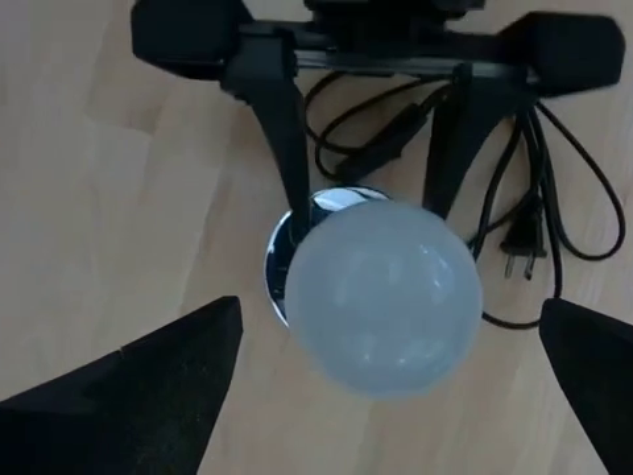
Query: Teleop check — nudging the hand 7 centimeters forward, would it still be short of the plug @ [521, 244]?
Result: Yes
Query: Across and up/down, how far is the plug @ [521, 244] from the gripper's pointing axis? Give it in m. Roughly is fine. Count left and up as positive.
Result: -0.10, -0.04
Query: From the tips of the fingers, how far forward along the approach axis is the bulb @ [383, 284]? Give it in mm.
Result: 13
